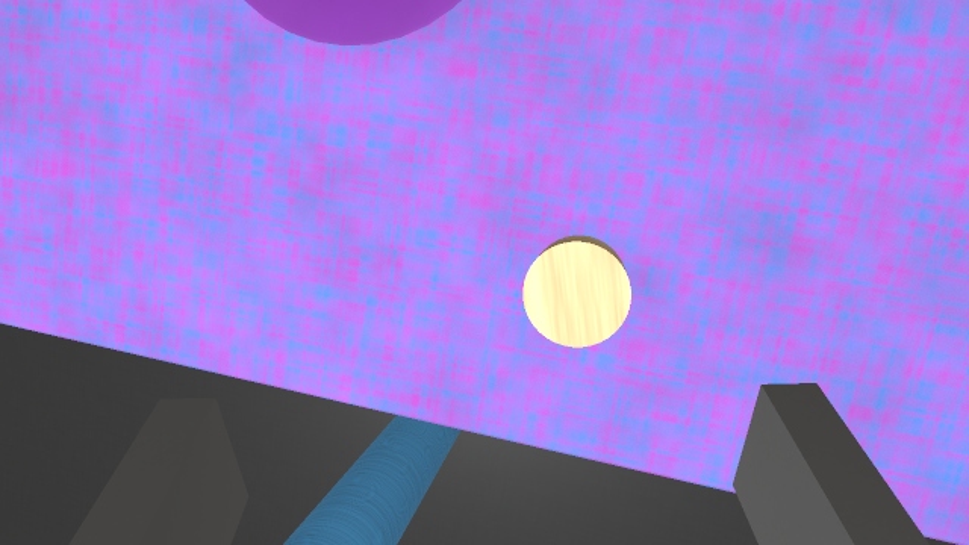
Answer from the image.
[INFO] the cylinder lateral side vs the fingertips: right
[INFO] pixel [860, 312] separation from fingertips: 29.8cm
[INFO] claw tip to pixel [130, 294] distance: 37.9cm
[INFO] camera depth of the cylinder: 30.7cm
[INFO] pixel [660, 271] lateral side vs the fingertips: right
